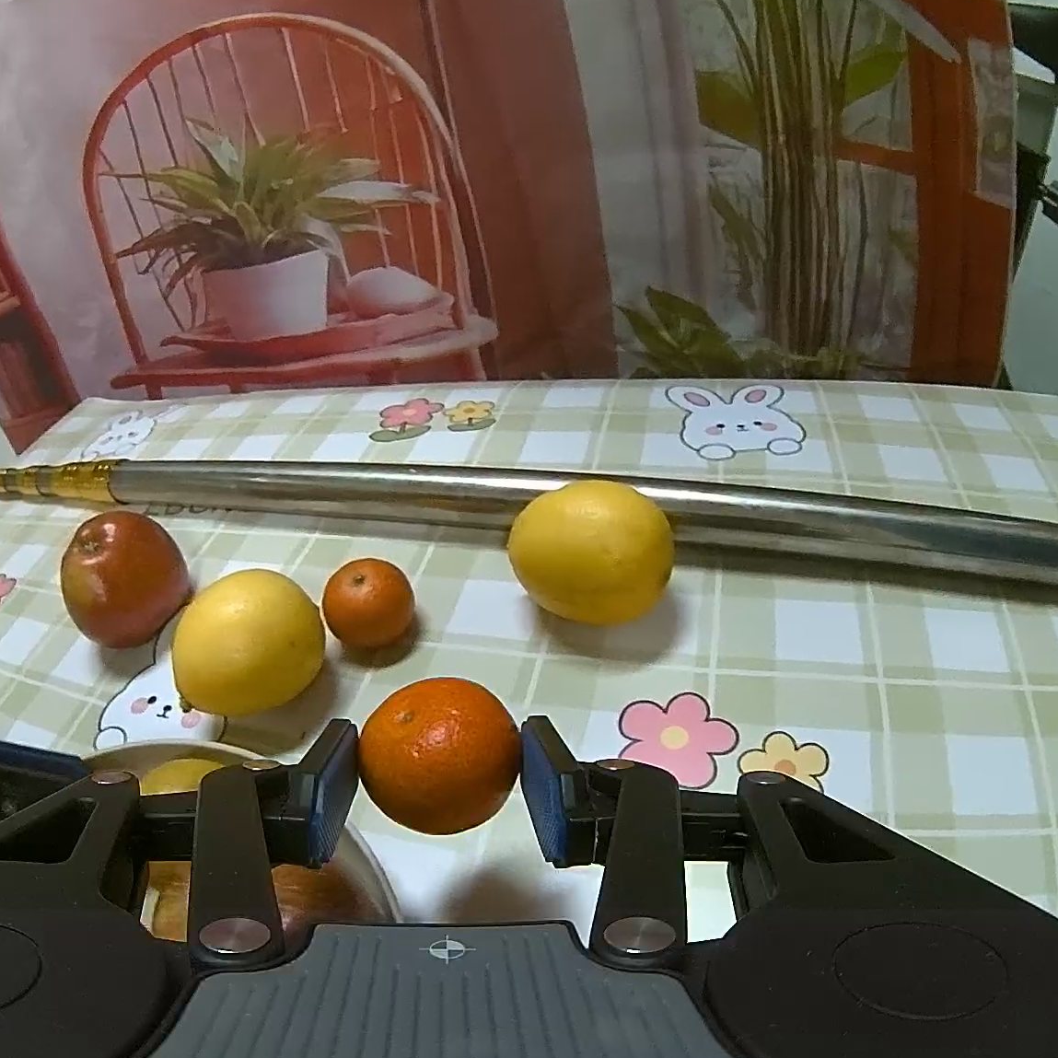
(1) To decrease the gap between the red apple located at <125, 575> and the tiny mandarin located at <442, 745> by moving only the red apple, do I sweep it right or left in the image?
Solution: right
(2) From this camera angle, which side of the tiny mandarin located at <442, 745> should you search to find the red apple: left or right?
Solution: left
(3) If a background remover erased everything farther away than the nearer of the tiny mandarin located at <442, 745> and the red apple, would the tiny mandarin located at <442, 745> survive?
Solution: yes
